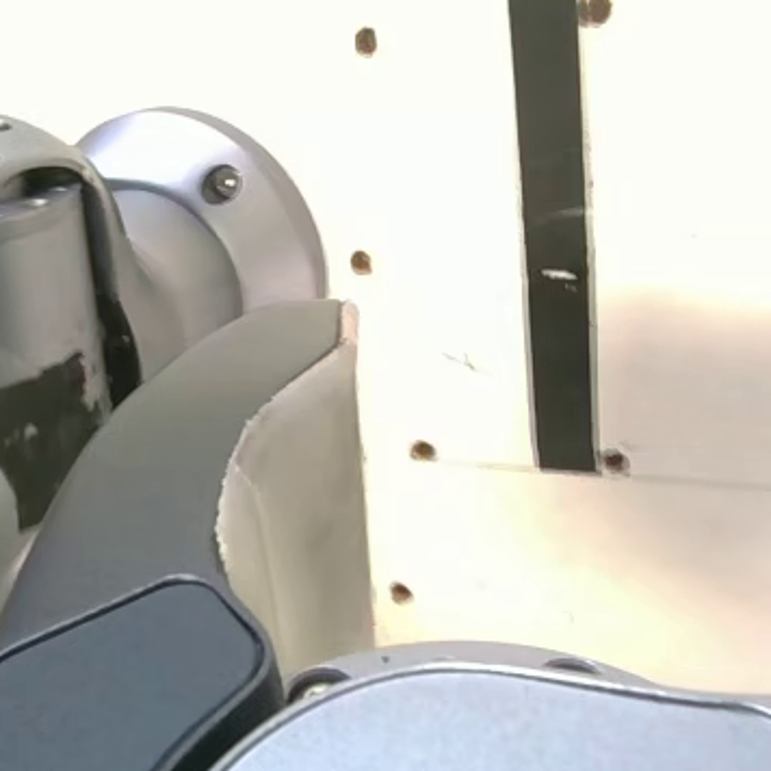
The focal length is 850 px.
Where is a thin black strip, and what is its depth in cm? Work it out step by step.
Pixel: (544, 29)
Edge pixels: (524, 225), (585, 222)
Span in pixels = √((585 − 524)² + (225 − 222)²) = 61 px
Real span ≈ 1.7 cm
Depth = focal length × real span / span in pixels = 850 × 1.7 / 61 = 23.7 cm
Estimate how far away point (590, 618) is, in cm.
30.4
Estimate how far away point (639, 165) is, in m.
0.23
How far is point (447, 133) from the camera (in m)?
0.24
